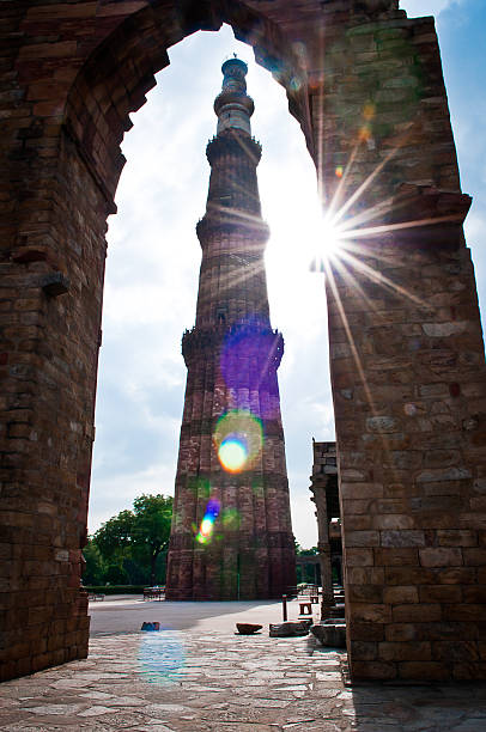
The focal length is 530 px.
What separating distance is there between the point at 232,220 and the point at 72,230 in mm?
22052

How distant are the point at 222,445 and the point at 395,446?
62.8 feet

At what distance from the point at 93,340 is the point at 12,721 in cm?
452

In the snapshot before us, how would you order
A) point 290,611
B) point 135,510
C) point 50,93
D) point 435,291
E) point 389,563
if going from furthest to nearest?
point 135,510 → point 290,611 → point 50,93 → point 435,291 → point 389,563

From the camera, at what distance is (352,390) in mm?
4711

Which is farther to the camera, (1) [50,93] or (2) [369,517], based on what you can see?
(1) [50,93]

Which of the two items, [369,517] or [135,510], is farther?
[135,510]

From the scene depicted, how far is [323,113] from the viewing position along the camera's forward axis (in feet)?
18.7

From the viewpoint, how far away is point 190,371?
25531 millimetres

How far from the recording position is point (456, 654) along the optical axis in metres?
3.90

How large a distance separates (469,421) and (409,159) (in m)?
2.77

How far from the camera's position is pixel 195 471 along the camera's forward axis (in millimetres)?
23438

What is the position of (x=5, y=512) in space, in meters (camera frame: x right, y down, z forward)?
(-2.09, 1.29, 4.65)

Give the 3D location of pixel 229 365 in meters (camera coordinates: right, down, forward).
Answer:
(-0.64, -0.03, 24.67)

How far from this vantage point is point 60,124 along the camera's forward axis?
19.9 ft

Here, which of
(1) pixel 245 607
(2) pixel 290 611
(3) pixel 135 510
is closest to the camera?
(2) pixel 290 611

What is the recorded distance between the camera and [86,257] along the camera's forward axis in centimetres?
667

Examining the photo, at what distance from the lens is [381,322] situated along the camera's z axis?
16.1 feet

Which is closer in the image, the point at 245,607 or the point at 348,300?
the point at 348,300

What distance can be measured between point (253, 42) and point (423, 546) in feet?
22.4

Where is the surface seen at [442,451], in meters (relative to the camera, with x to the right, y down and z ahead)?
(1.67, 0.72, 4.43)

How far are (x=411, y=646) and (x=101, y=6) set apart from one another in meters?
7.94

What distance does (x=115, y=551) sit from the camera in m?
43.8
